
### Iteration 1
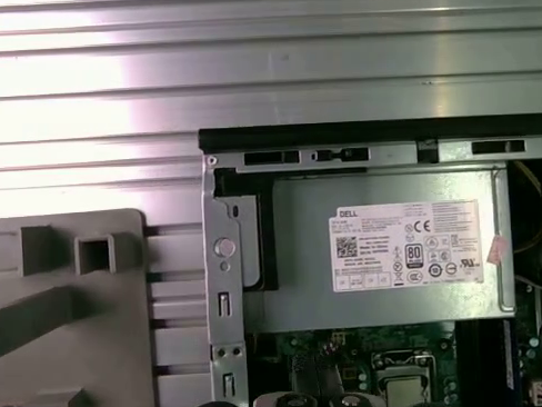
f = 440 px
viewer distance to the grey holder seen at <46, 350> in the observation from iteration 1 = 37.2 cm

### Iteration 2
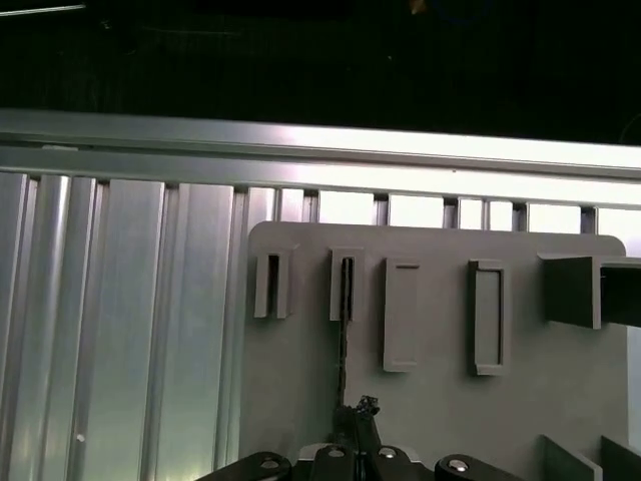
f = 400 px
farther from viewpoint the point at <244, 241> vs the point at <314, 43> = the point at <314, 43>
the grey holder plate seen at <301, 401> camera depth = 21.1 cm

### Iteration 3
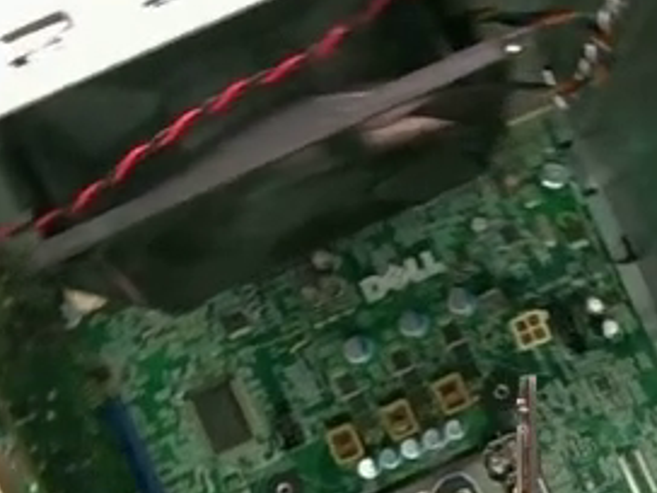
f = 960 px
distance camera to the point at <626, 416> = 29.0 cm
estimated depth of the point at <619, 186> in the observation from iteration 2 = 22.6 cm
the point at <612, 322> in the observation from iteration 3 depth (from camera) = 28.7 cm

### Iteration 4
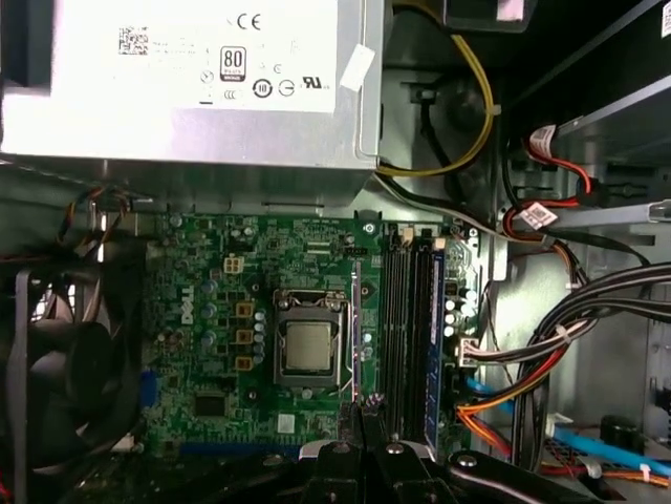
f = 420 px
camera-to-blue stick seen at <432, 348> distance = 27.3 cm
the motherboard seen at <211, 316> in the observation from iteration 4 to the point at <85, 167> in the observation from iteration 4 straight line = 14.6 cm
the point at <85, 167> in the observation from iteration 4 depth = 16.0 cm
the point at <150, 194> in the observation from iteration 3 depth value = 16.8 cm
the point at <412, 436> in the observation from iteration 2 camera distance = 21.0 cm
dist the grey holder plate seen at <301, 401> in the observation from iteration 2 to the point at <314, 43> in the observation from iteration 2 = 100.4 cm
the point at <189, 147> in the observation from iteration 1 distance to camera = 38.1 cm
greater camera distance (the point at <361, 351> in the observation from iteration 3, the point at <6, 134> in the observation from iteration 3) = the point at <361, 351> in the observation from iteration 3
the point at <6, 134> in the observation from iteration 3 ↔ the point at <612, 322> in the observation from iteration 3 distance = 18.5 cm
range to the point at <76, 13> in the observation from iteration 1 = 38.6 cm
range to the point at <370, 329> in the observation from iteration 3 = 30.4 cm
